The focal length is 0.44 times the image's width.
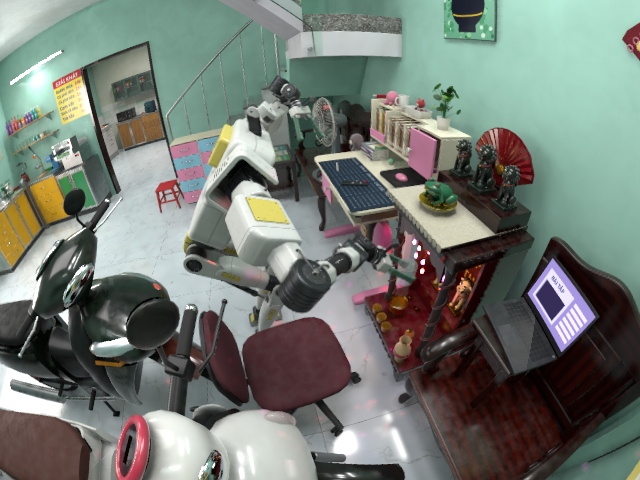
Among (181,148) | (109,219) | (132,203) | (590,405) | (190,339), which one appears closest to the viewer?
(190,339)

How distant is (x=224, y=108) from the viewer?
3576 millimetres

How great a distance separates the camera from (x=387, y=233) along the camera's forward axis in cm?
170.7

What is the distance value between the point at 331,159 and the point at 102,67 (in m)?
7.947

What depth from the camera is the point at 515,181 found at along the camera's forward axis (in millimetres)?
895

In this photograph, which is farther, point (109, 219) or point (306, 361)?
point (109, 219)

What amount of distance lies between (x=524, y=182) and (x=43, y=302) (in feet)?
6.370

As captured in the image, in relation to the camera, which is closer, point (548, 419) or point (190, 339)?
point (190, 339)

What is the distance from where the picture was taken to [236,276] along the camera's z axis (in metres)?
1.238

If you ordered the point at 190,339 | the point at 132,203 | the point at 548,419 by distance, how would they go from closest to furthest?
the point at 190,339
the point at 548,419
the point at 132,203

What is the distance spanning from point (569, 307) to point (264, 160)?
1185 millimetres

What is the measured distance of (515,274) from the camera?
1121mm

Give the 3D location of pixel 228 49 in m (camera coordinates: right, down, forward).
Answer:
(-1.252, -2.607, 3.085)

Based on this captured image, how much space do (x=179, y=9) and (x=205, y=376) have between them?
4.217 metres

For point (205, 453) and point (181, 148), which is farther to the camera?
point (181, 148)

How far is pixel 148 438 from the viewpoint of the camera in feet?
1.066

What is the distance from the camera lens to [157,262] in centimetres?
234.2

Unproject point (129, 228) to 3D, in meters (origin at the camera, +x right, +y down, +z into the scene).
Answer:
(-2.323, -0.140, 2.876)

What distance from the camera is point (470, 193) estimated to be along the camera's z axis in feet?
3.583

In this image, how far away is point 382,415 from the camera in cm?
124.7

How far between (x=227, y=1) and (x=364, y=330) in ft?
9.434

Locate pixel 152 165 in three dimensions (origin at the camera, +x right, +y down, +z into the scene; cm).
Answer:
(-329.5, -146.6, 471.1)

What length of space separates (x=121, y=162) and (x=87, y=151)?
252.5 cm
